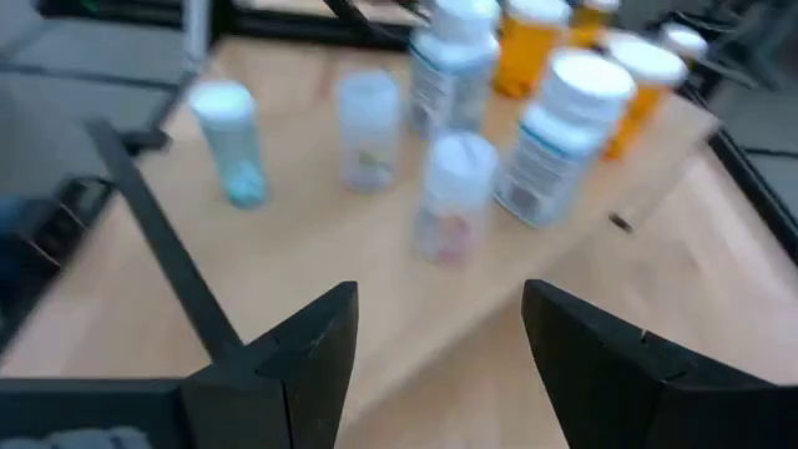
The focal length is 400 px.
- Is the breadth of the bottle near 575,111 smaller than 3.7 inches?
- yes
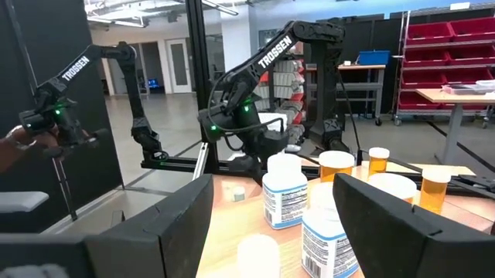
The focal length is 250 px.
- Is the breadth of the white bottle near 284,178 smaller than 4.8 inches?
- yes
